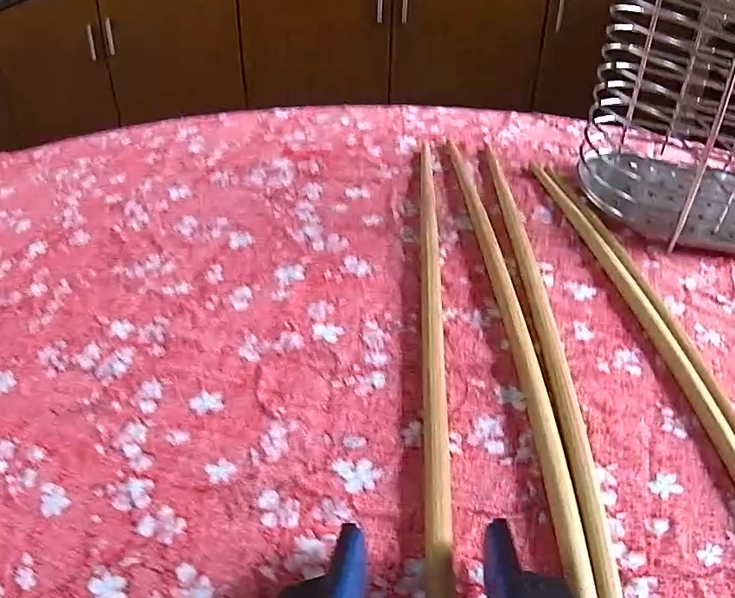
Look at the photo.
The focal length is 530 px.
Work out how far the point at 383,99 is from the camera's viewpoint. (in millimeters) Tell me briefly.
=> The distance from the camera to the point at 383,99 is 1352 millimeters.
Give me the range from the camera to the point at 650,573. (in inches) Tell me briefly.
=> Looking through the camera, the point at 650,573 is about 4.4 inches away.
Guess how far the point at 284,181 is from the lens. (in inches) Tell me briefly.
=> Measured from the camera, the point at 284,181 is 10.5 inches away.
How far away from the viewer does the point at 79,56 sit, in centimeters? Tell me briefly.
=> Relative to the camera, the point at 79,56 sits at a depth of 121.1 centimeters.
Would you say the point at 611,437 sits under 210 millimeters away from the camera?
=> yes
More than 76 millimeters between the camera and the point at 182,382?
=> yes
